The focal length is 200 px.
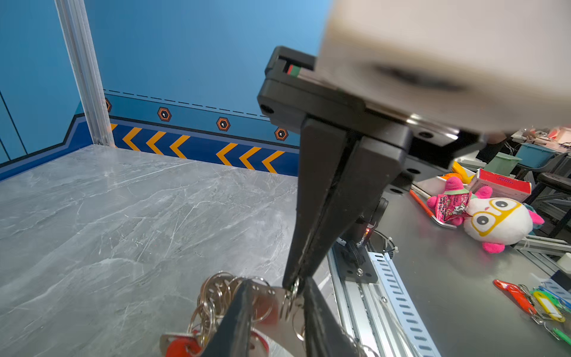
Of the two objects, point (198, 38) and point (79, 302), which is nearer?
point (79, 302)

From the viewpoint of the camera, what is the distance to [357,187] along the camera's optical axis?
88 millimetres

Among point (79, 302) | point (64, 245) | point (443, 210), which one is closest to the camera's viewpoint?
point (79, 302)

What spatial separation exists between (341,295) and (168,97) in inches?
27.30

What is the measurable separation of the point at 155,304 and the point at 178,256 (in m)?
0.076

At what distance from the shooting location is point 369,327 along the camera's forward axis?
296 millimetres

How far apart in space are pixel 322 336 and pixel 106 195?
551 mm

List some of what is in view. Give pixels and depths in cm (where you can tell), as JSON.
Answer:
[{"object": "red-tagged key", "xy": [182, 346]}, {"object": "rail", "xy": [398, 297], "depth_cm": 34.4}, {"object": "keyring", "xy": [228, 297]}, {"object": "grey marble counter", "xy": [123, 231], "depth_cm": 36.9}, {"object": "plush toy", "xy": [497, 219], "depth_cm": 46.9}]

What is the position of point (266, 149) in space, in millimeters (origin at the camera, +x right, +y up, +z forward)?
(-42, 85, 701)

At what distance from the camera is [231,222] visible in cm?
43.3

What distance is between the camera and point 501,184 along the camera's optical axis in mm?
519

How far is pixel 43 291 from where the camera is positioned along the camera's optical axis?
26.6 cm

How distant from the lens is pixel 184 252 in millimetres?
352

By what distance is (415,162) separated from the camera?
0.105 m

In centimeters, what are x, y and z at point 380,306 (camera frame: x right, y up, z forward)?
(16.6, -20.0, 32.3)

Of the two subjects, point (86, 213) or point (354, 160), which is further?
point (86, 213)

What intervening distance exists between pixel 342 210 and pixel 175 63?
2.276ft

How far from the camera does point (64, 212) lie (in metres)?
0.385
